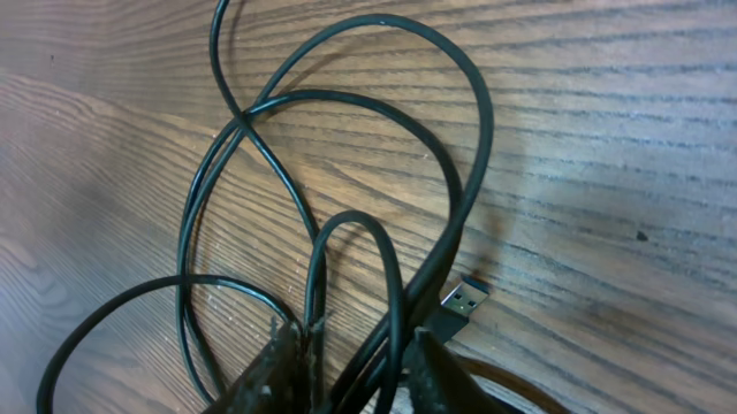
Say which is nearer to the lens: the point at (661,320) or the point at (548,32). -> It looks like the point at (661,320) is nearer.
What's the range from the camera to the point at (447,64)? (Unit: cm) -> Estimated at 14.9 centimeters.
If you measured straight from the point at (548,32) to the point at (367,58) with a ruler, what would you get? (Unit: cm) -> About 7.4 centimeters.
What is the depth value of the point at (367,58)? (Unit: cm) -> Maybe 16.9 centimeters.
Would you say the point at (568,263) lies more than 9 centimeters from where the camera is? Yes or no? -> Yes.
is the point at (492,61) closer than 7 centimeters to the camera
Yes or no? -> No.
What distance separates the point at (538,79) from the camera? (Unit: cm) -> The camera is 13.1 centimeters from the point at (538,79).
